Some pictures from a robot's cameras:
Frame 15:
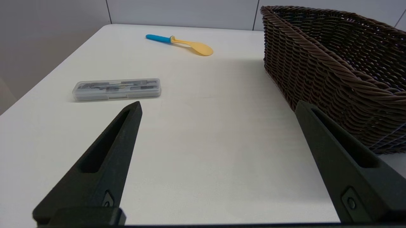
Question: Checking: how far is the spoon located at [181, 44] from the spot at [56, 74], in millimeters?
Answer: 261

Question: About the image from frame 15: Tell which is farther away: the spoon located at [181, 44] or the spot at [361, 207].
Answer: spoon located at [181, 44]

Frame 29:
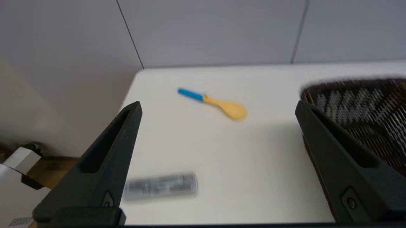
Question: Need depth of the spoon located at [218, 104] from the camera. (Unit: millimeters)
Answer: 450

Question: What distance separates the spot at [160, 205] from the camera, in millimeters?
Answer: 333

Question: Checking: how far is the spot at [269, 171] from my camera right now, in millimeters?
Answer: 353

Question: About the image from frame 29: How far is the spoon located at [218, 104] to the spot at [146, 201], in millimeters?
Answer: 238

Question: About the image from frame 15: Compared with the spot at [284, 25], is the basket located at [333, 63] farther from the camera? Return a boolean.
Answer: false

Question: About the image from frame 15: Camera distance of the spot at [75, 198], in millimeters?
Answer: 63

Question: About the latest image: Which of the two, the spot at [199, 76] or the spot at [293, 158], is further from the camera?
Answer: spot at [199, 76]

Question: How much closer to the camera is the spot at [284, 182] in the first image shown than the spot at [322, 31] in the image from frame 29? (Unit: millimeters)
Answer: 238

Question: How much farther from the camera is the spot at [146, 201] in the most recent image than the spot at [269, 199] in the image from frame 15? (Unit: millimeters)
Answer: 136

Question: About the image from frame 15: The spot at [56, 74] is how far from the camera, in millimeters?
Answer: 360

